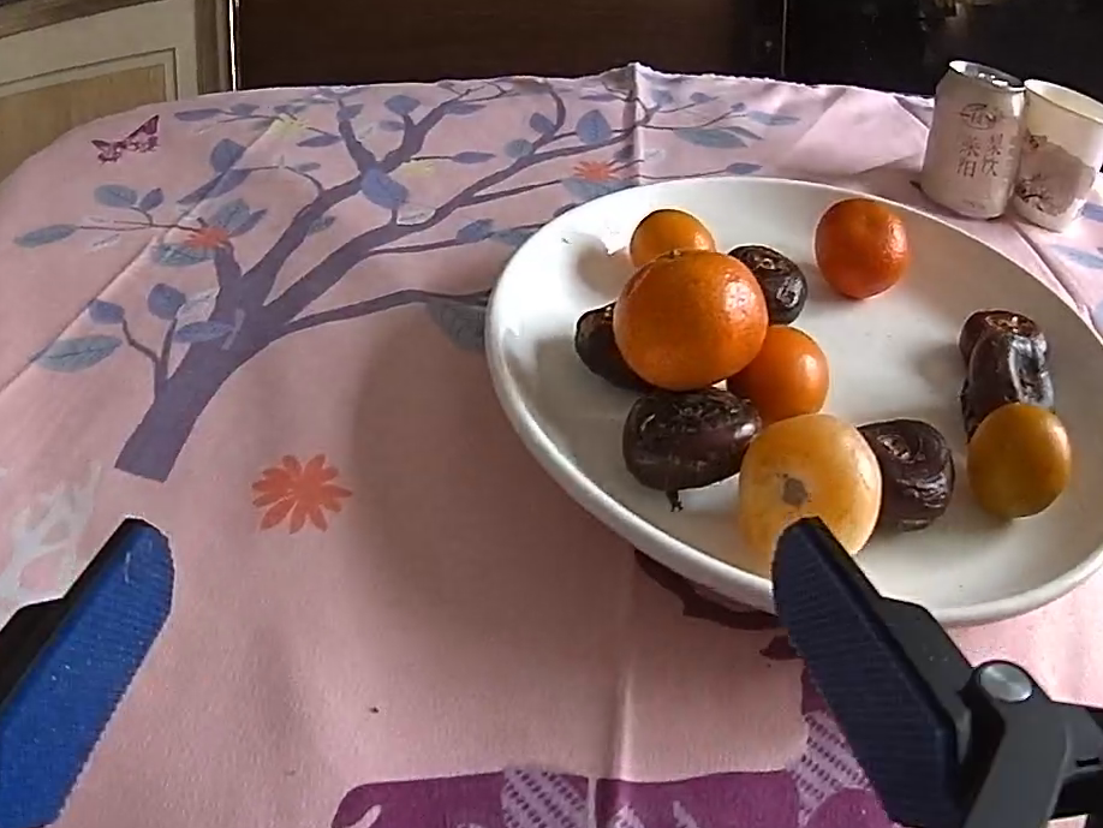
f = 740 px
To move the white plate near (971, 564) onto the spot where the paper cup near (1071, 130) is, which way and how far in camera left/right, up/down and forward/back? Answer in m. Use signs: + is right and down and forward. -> (0.212, -0.191, 0.148)
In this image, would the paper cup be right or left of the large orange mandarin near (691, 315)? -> right
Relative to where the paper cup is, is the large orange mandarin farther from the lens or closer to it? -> closer
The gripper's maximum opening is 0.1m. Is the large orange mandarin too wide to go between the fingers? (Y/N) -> N
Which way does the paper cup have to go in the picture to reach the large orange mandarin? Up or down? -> down
